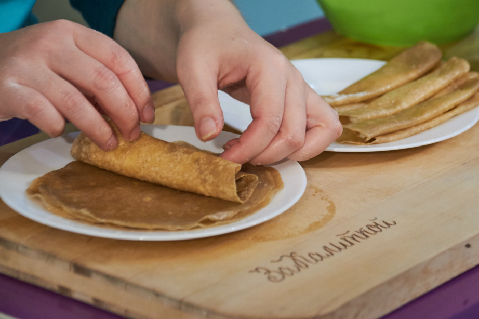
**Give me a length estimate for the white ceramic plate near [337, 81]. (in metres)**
0.233 metres

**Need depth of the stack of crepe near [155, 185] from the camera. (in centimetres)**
62.3 centimetres

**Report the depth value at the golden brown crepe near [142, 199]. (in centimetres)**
59.5 centimetres

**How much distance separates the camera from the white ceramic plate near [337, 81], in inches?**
32.6 inches

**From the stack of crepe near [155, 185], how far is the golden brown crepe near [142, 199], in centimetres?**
2.9 centimetres

